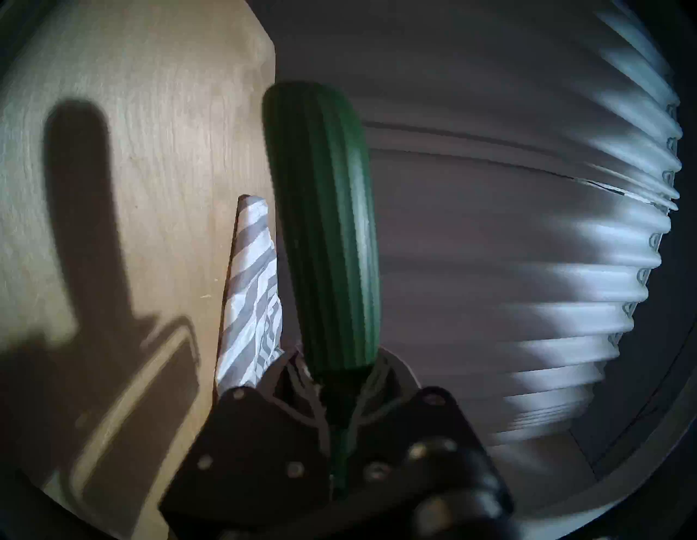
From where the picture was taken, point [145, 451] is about 104 millimetres away.
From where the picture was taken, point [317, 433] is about 70 millimetres away.
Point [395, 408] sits 74 millimetres from the camera.
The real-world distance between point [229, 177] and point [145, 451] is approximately 191 millimetres.
